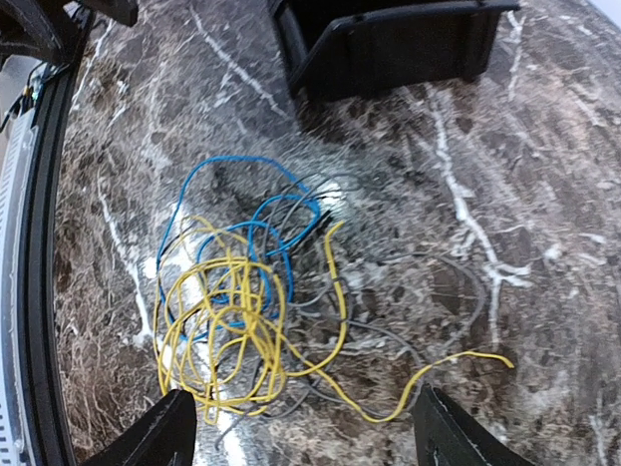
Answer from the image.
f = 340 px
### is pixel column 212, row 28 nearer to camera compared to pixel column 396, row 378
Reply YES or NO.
NO

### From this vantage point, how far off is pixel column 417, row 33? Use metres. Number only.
0.200

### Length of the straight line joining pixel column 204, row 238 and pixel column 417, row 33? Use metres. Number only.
0.206

